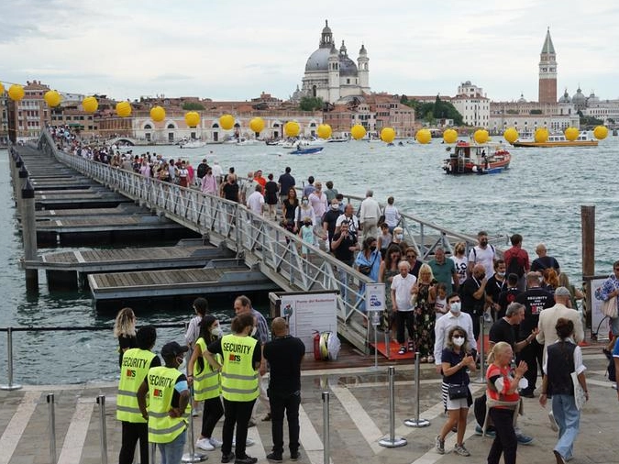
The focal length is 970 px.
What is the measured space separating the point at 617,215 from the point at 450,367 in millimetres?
47567

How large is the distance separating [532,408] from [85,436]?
16.0 feet

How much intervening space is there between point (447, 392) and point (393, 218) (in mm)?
10511

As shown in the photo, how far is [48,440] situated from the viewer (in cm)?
1013

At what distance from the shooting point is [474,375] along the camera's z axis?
12.3 meters

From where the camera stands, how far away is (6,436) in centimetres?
1028

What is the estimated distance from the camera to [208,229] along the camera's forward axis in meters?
26.7

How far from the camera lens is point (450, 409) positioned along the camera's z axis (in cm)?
933

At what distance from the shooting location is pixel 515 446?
8.40 metres

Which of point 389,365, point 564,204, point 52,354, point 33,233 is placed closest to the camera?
point 389,365

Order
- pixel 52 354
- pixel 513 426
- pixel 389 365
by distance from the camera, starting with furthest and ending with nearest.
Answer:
pixel 52 354, pixel 389 365, pixel 513 426

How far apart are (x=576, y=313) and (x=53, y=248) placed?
95.6 feet

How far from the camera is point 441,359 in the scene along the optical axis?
953 centimetres

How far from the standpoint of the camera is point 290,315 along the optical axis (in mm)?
12769

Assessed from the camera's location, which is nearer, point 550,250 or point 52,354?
point 52,354

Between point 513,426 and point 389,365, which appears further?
point 389,365

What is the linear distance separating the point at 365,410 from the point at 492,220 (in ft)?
144

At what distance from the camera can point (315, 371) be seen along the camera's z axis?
40.8 ft

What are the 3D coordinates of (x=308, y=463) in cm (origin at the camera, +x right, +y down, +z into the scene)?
(-1, 222, 930)

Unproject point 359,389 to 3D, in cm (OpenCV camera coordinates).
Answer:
(59, 189, 1165)

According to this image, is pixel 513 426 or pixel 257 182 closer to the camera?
pixel 513 426

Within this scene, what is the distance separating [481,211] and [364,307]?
45453mm

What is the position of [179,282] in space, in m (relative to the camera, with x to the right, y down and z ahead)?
(-3.03, 1.19, 22.73)
